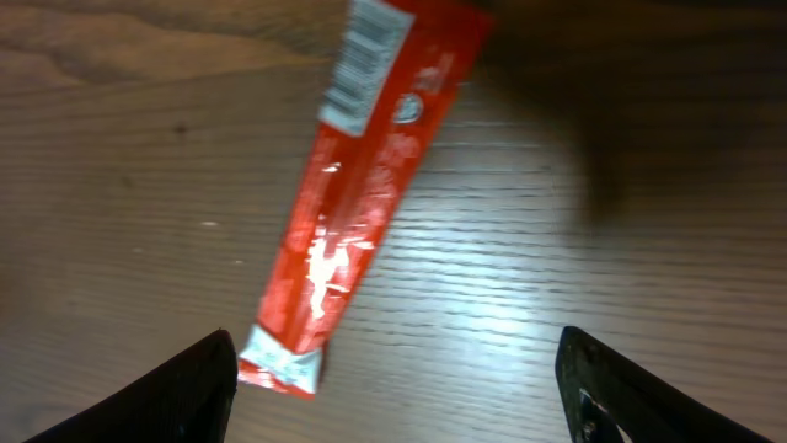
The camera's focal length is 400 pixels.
<question>Which vertical direction in the image takes the gripper away from the barcode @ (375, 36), down or up?</question>
<answer>Down.</answer>
<question>the spot where the barcode @ (375, 36) is: what camera-relative move (left/right, up/down, forward/back) gets the red packet @ (413, 38) there? Give it in centimetres.</question>
<answer>0.9 cm to the left; 0.2 cm up; 0.2 cm forward.</answer>
